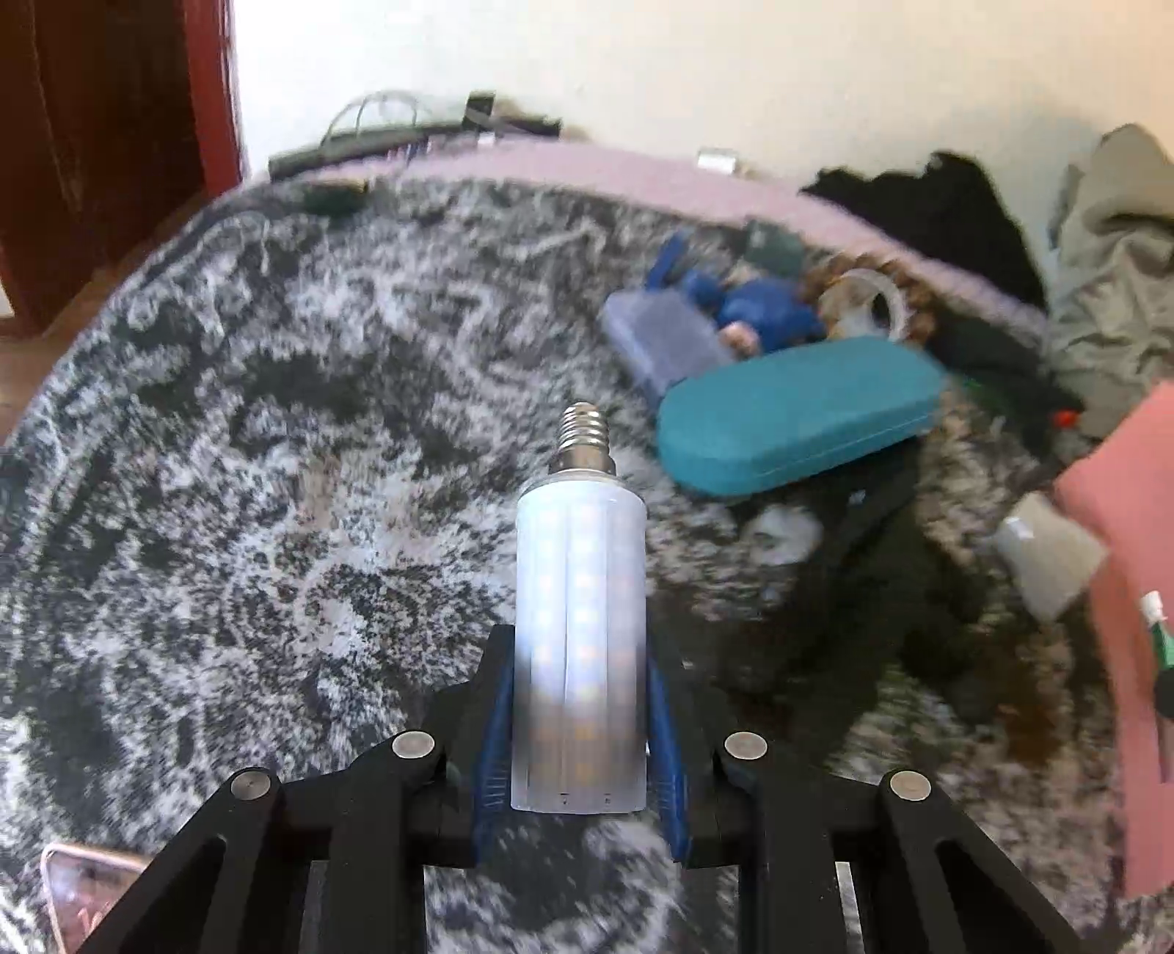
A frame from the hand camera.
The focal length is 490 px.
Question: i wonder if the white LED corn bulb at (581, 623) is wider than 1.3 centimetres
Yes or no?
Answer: yes

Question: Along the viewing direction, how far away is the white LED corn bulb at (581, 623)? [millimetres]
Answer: Maybe 101 millimetres.

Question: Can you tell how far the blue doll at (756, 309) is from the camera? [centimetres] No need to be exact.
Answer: The depth is 24 centimetres.

